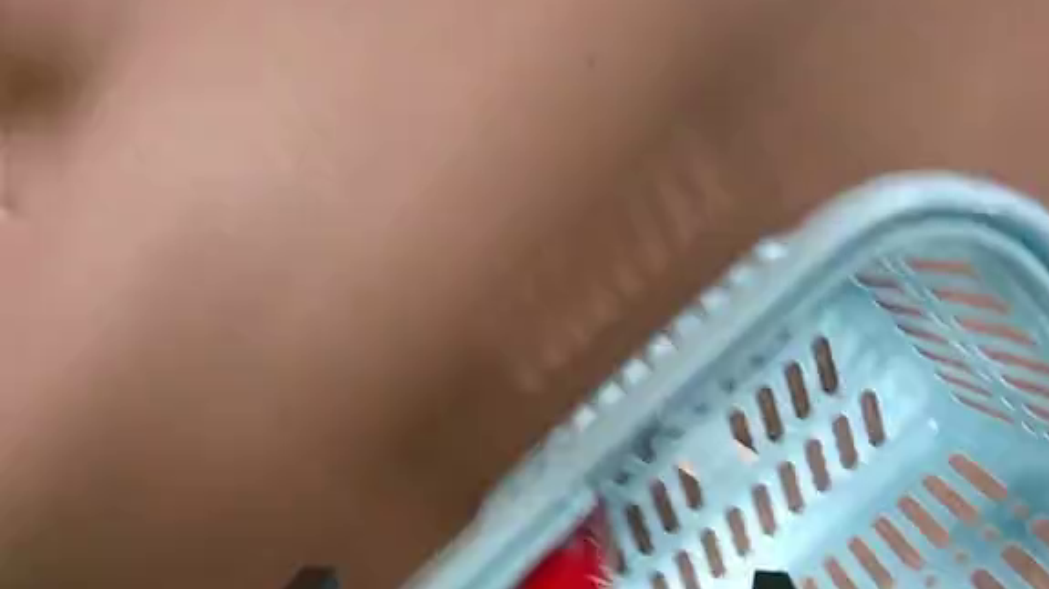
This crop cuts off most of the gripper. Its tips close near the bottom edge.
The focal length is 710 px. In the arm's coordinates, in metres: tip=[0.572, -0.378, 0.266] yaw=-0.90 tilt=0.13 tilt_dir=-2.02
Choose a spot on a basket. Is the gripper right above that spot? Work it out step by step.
Basket: at (905, 413)
Where the gripper would land: (554, 332)
Error right in the image ≈ 0.210 m
Error up in the image ≈ -0.051 m
Image right, in the arm's axes = (cos(yaw), sin(yaw)) = (cos(-0.90), sin(-0.90)) = (0.622, -0.783)
Image up, in the arm's axes = (-sin(yaw), cos(yaw)) = (0.783, 0.622)
Move = error right · image right + error up · image up = 0.210 · (0.622, -0.783) + (-0.051) · (0.783, 0.622) = (0.091, -0.196) m
New position = tip + move = (0.572, -0.378) + (0.091, -0.196) = (0.663, -0.574) m
Distance to move = √(0.091² + (-0.196)²) = 0.216 m
Lined up (within 0.02 m)? 0.216 ≥ 0.02, so no
